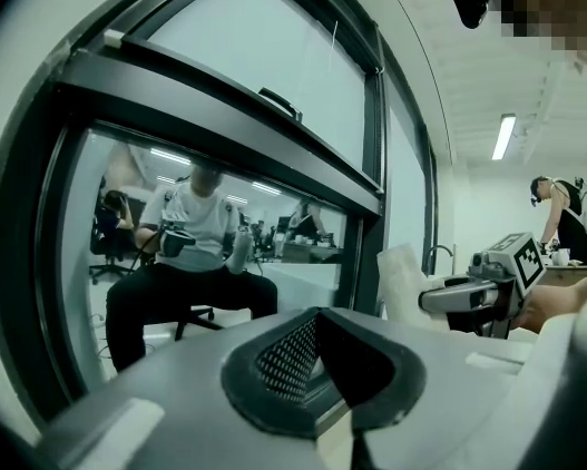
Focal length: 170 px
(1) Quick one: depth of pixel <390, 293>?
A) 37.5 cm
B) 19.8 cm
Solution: B
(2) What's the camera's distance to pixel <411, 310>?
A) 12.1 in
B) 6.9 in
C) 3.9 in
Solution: B
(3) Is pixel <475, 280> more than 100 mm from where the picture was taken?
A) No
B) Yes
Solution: B
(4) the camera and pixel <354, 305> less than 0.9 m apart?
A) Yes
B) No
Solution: A
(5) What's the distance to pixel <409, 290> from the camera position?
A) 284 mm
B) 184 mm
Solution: B
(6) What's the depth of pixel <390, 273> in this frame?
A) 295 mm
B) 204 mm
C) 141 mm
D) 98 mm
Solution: B
